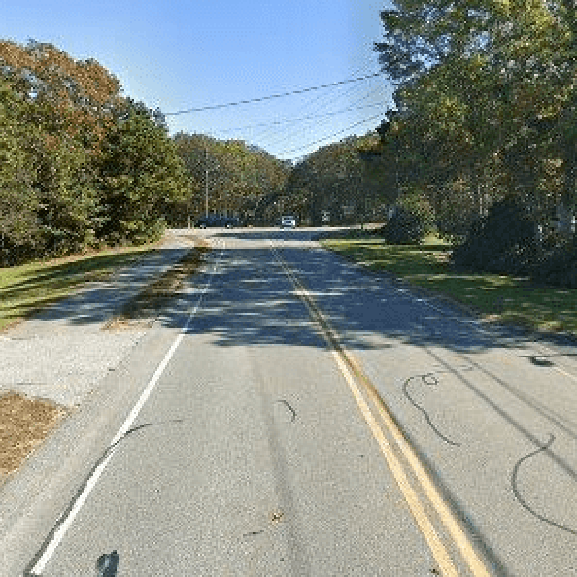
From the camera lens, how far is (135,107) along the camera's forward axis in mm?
43443

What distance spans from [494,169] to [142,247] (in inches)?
896

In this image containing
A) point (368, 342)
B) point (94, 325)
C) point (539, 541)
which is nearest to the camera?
point (539, 541)

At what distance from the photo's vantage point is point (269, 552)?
488cm

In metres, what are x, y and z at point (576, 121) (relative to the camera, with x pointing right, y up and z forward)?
(8.76, 5.16, 17.92)

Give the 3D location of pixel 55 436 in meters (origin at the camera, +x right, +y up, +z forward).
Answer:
(-2.86, -1.76, 7.64)

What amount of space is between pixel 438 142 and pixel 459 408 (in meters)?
24.4

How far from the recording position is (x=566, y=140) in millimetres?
19551

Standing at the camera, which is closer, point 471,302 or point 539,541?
point 539,541

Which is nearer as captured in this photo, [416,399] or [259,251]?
[416,399]

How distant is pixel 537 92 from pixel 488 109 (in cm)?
182

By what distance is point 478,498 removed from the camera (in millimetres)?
5695

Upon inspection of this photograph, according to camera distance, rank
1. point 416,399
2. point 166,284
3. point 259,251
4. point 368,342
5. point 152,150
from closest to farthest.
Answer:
point 416,399
point 368,342
point 166,284
point 259,251
point 152,150

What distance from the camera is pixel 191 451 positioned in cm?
694

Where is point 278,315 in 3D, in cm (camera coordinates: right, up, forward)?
(-25, -60, 1560)

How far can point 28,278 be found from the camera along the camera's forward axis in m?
27.5

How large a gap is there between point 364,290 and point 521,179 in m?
11.4

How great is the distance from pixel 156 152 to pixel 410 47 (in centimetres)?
1969

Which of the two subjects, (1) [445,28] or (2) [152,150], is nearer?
(1) [445,28]

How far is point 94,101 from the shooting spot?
41.6m

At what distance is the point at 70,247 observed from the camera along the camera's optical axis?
125ft

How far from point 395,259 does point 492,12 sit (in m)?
12.4

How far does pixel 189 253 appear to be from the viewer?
1306 inches
